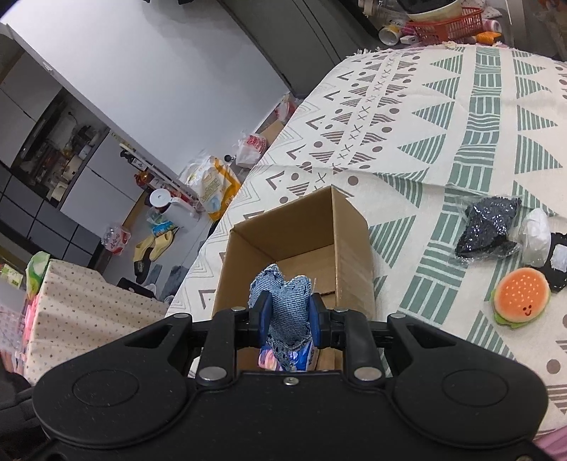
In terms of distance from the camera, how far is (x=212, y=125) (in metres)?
1.313

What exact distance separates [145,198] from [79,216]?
685mm

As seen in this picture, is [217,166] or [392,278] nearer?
[392,278]

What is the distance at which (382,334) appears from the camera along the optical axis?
3.37 inches

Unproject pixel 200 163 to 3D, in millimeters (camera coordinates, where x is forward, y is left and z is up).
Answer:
(1208, 440, 341)

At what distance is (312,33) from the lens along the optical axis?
105.8 cm

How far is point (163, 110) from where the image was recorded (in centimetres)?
111.3

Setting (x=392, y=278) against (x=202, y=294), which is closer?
(x=392, y=278)

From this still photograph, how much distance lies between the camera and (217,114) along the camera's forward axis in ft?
4.300

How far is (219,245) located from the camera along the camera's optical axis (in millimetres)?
485

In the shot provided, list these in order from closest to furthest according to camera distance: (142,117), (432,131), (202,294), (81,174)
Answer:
(432,131), (202,294), (142,117), (81,174)

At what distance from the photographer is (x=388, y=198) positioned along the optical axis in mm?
326

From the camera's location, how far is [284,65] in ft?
4.605

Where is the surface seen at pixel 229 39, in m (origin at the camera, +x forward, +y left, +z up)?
(1.199, 0.352, 1.118)

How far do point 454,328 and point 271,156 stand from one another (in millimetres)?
464

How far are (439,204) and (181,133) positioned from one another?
50.75 inches

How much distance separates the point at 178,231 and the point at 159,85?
0.883 m

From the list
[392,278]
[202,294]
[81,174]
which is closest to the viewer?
[392,278]

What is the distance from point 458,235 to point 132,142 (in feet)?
4.592

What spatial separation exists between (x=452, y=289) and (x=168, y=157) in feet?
4.396

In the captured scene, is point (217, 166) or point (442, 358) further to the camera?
point (217, 166)

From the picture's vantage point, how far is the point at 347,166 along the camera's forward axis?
404 mm

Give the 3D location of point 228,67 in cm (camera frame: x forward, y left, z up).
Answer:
(125.8, 35.5, 94.0)
